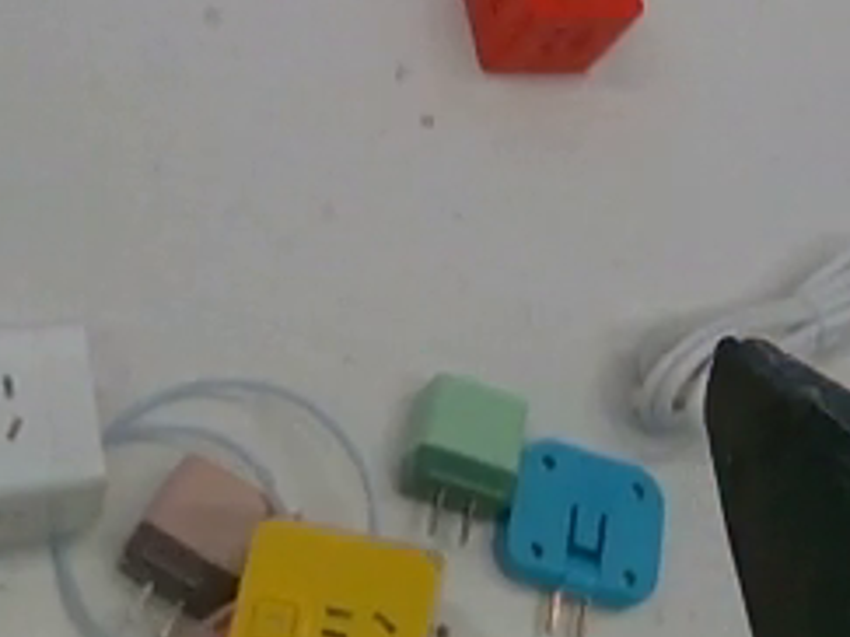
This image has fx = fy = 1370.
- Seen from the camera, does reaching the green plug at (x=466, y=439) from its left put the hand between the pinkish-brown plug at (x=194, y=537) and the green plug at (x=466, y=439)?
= yes
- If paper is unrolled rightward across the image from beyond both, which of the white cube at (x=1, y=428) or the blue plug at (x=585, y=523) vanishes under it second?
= the blue plug
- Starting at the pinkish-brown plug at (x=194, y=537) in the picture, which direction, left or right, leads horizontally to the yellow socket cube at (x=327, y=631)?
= right
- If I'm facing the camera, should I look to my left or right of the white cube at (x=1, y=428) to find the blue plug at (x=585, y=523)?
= left
